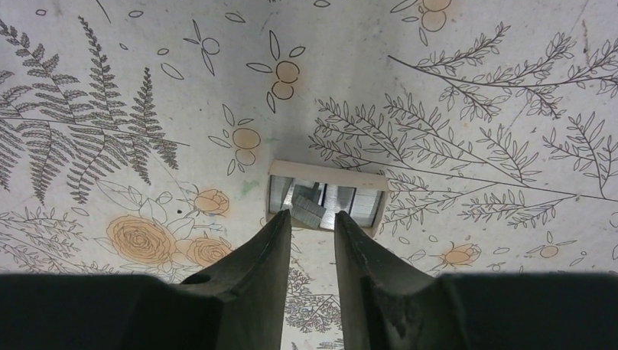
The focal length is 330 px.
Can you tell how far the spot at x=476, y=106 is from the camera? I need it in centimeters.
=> The spot at x=476, y=106 lies at roughly 13.7 cm from the camera.
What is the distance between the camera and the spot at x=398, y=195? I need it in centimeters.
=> The spot at x=398, y=195 lies at roughly 16.4 cm from the camera.
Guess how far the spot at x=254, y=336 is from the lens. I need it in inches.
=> The range from the camera to the spot at x=254, y=336 is 2.6 in.
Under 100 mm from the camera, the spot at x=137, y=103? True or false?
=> false
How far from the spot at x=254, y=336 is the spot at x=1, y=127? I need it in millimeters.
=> Taking depth into account, the spot at x=1, y=127 and the spot at x=254, y=336 are 172 mm apart.
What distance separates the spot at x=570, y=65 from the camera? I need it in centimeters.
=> The camera is separated from the spot at x=570, y=65 by 12.5 cm.
